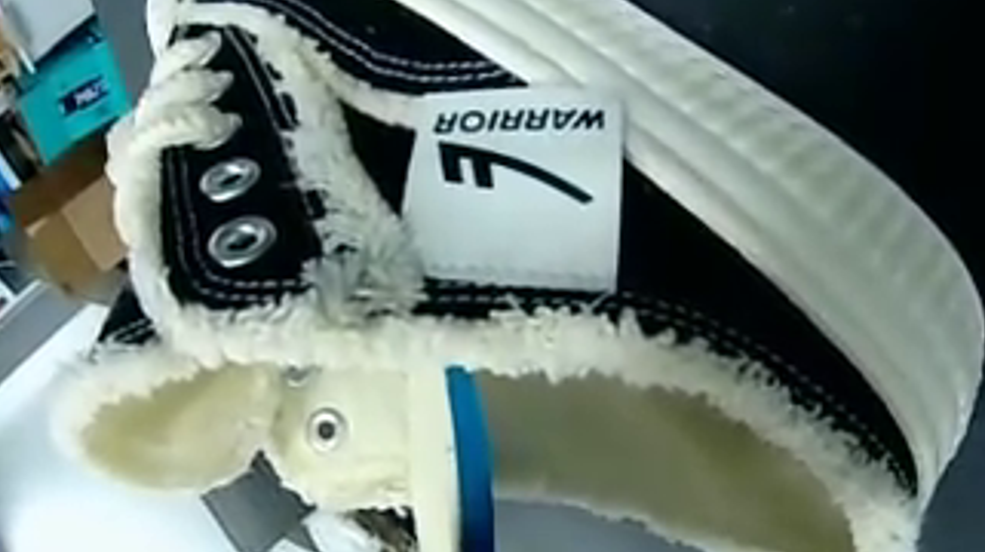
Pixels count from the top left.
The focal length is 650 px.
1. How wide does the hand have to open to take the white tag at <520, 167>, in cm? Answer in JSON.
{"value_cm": 3.4}
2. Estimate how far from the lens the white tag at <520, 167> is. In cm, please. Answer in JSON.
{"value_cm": 10.1}
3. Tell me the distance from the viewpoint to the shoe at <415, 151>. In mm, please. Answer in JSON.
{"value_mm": 107}
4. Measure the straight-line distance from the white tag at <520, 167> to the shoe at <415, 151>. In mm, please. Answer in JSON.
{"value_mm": 19}
